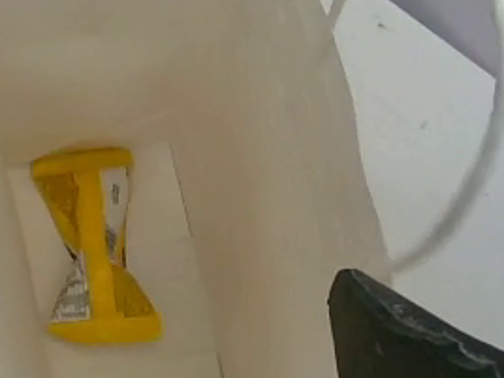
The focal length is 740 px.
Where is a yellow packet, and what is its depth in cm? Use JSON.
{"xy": [102, 309], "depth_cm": 43.2}
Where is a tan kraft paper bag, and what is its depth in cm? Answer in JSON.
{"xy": [143, 14], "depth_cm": 31.6}
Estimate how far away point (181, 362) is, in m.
0.450
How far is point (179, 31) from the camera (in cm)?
33.2
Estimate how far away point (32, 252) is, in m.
0.456
